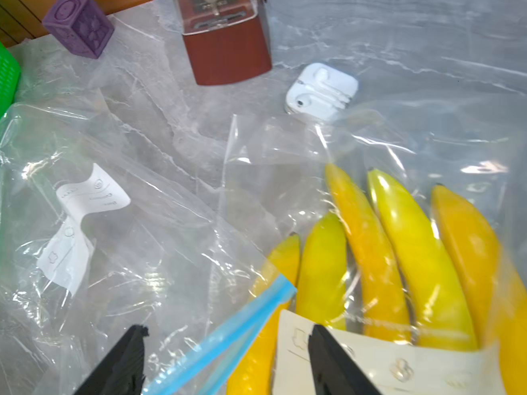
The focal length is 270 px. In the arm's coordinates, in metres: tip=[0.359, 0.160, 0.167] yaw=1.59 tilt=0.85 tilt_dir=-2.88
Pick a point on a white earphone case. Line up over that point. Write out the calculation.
White earphone case: at (321, 90)
Going straight down, the gripper lands at: (263, 318)
Offset right in the picture ≈ 0.058 m
Offset up in the picture ≈ 0.195 m
Picture right, in the arm's axes = (cos(yaw), sin(yaw)) = (cos(1.59), sin(1.59)) = (-0.019, 1.000)
Picture up, in the arm's axes = (-sin(yaw), cos(yaw)) = (-1.000, -0.019)
Move = offset right × picture right + offset up × picture up = 0.058 × (-0.019, 1.000) + 0.195 × (-1.000, -0.019) = (-0.196, 0.054) m
New position = tip + move = (0.359, 0.160) + (-0.196, 0.054) = (0.163, 0.214) m
Distance to move = √((-0.196)² + 0.054²) = 0.203 m
Lined up already (within 0.02 m)? 0.203 ≥ 0.02, so no
